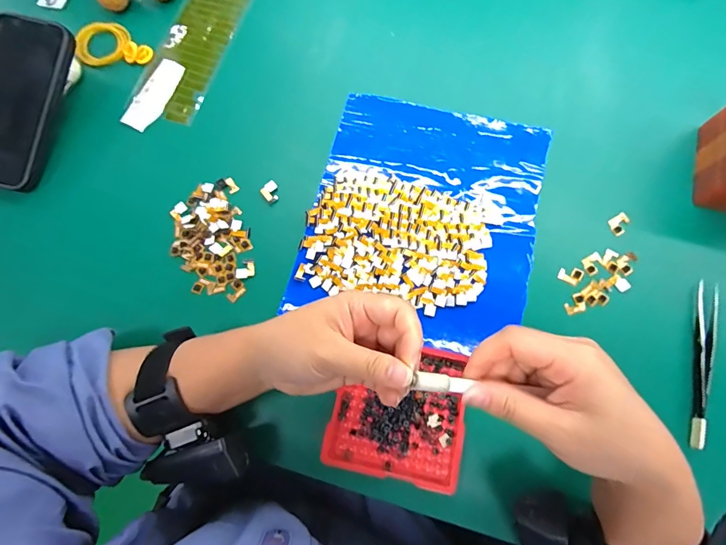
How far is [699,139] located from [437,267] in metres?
0.27

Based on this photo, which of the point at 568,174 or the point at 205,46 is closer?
the point at 568,174

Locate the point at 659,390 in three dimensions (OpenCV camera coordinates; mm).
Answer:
(229, 92, 321)

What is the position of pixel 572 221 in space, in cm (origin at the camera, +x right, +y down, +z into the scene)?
(18.2, -4.5, 36.1)

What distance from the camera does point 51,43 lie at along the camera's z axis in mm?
375

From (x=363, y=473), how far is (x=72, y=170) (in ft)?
1.27

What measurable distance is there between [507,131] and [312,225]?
0.20m

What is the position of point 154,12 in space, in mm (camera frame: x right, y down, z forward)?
(-229, -285, 456)

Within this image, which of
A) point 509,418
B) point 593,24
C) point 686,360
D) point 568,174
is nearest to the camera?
point 509,418

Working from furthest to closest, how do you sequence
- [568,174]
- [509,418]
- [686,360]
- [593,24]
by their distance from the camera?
[593,24]
[568,174]
[686,360]
[509,418]

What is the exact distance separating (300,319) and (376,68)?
0.967 feet

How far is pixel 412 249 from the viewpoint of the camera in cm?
35.8

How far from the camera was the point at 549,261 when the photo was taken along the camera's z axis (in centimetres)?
35.3

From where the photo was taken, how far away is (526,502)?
10.37 inches

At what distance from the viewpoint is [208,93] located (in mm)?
415

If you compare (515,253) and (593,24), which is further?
(593,24)

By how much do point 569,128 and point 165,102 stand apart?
0.39m

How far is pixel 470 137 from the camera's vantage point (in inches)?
15.29

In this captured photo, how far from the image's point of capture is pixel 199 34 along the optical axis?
0.45m

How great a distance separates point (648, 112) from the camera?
15.02 inches

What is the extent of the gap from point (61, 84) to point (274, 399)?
0.35m

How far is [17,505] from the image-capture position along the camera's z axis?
0.23 m
